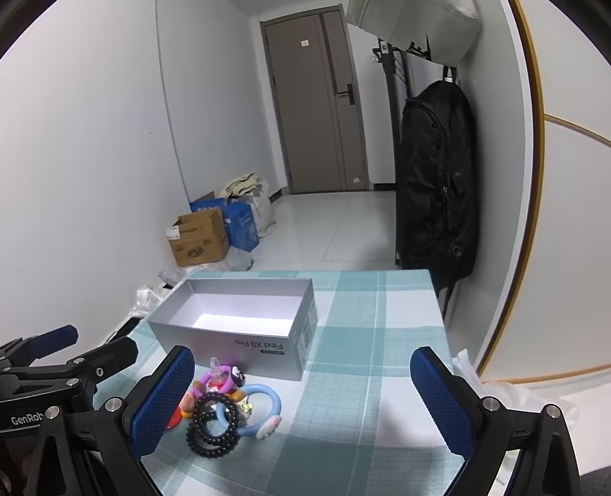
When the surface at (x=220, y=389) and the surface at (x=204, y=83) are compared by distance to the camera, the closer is the surface at (x=220, y=389).
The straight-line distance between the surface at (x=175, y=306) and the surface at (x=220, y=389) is 144 mm.
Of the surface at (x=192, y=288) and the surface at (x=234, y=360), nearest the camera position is the surface at (x=234, y=360).
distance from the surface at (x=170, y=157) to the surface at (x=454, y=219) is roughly 1349 mm
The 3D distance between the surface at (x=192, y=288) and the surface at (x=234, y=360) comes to 145 mm.
